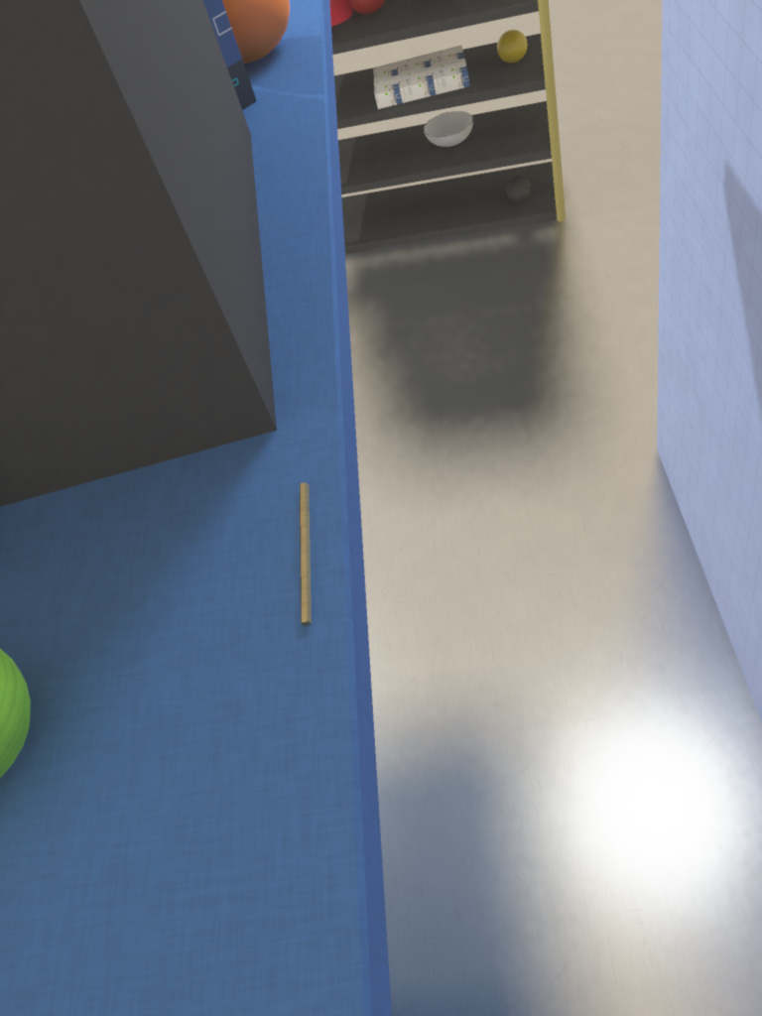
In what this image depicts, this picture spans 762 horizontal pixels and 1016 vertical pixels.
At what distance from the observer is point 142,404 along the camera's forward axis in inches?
14.46

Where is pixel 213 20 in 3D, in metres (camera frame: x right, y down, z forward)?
(-0.111, -0.323, 0.571)

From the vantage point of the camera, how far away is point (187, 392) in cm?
36.6

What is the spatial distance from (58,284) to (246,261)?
0.417ft

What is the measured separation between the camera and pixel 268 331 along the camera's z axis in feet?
1.44

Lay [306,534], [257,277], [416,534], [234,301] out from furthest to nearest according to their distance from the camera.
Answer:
1. [416,534]
2. [257,277]
3. [234,301]
4. [306,534]

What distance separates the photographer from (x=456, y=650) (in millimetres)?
1342

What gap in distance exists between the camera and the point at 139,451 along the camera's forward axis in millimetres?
387

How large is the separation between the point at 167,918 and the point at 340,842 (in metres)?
0.06

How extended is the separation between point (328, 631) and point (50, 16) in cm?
21.4

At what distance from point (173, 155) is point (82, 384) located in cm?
9.8

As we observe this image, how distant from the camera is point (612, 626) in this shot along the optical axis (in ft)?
4.28

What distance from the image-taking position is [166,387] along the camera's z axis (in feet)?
1.19

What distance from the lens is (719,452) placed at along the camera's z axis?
1.10m

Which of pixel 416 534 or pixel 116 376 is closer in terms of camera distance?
pixel 116 376

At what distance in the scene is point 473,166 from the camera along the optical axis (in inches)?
75.66

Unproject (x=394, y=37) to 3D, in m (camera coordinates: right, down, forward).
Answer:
(0.027, -0.942, 1.725)

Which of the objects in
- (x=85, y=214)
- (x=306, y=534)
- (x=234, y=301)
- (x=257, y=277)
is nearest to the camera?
(x=85, y=214)

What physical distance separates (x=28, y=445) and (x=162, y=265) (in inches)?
4.35

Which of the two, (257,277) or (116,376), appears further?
(257,277)

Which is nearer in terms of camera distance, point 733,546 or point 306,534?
point 306,534

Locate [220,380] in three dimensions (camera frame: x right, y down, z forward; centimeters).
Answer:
(-6.8, -5.4, 36.4)

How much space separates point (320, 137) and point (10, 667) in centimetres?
40.7
